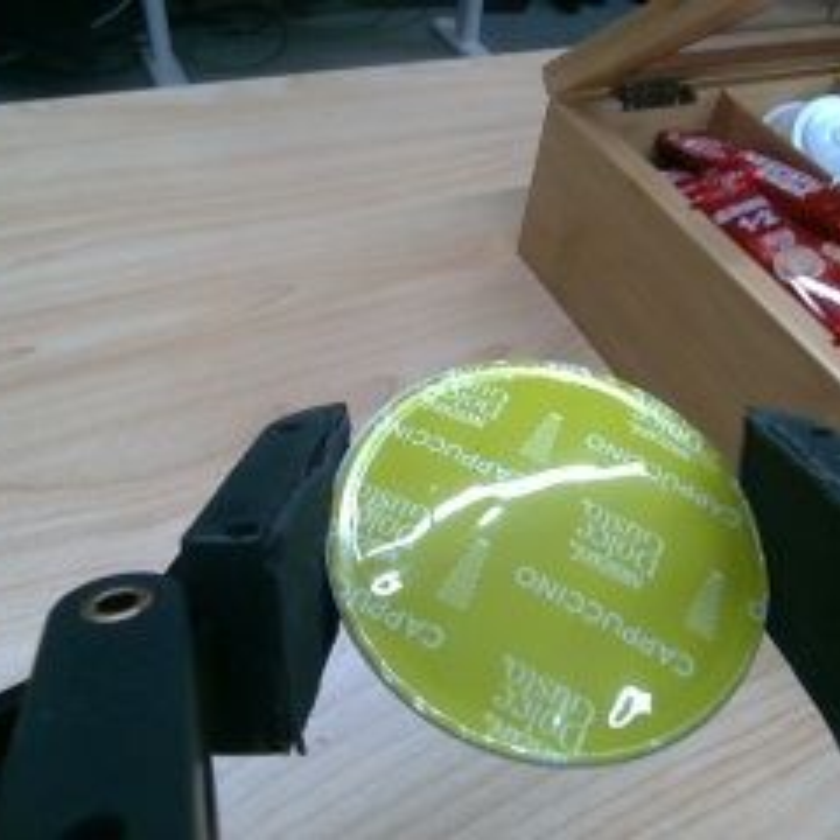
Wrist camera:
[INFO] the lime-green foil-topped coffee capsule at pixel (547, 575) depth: 7.5 centimetres
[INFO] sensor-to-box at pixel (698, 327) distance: 25.5 centimetres
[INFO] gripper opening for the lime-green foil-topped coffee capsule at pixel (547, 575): 4.5 centimetres
